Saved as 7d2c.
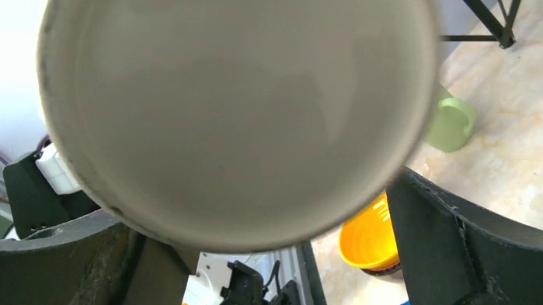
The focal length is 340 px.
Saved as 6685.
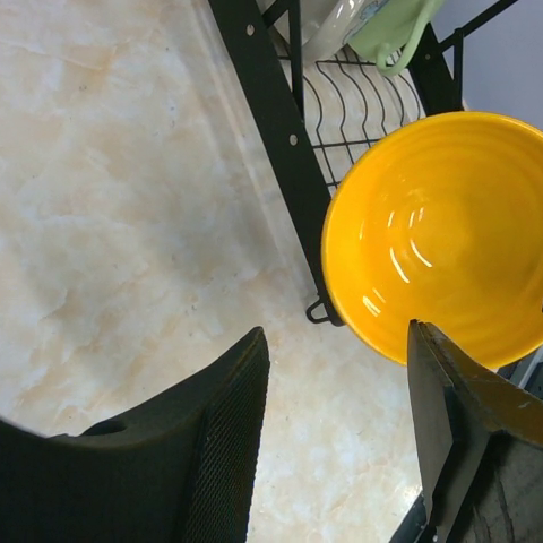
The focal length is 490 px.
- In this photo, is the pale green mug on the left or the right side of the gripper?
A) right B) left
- A
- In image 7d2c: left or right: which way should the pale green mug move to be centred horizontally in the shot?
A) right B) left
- B
